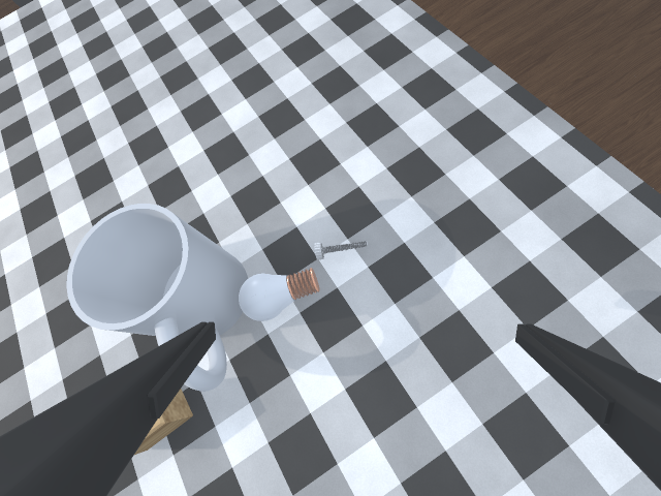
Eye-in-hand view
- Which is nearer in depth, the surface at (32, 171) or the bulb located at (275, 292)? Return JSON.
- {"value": "bulb located at (275, 292)"}
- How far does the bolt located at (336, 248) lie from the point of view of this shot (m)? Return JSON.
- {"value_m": 0.219}
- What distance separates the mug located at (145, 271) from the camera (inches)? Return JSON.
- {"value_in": 8.3}
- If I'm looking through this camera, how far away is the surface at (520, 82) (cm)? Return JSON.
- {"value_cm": 130.8}
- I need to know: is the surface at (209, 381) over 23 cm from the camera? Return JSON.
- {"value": false}
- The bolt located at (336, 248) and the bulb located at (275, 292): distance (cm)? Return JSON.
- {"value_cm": 5.2}
